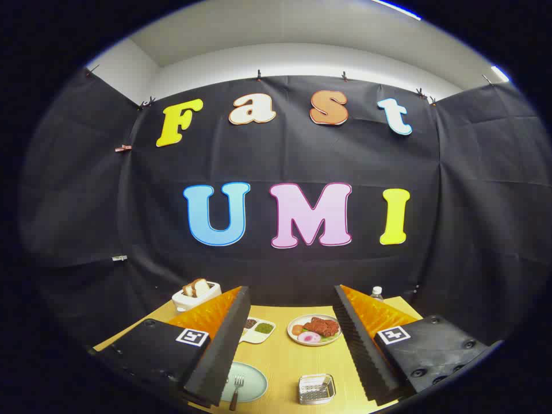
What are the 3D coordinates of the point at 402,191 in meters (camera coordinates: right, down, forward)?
(0.627, -0.098, 0.784)

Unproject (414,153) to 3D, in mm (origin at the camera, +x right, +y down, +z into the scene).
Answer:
(736, -343, 775)

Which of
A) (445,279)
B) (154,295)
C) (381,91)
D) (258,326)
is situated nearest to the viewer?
(258,326)

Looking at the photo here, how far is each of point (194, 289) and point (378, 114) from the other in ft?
4.191

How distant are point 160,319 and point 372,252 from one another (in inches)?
41.55

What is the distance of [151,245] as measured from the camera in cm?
86.9

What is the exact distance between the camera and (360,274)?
31.47 inches

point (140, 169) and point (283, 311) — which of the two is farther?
point (140, 169)

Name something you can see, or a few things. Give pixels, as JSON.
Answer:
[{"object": "table", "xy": [289, 361]}, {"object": "wire holder", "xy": [317, 388]}, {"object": "pale plate", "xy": [256, 384]}]

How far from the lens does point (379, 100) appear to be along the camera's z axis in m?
0.782

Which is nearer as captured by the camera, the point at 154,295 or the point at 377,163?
the point at 377,163

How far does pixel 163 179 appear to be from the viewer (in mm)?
847

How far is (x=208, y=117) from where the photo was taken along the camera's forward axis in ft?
2.725

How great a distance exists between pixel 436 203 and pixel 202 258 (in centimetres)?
130.2

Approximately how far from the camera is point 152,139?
2.782 ft

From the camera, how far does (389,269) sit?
31.18 inches

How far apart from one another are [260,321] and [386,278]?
672 mm

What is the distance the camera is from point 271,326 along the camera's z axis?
0.584 m
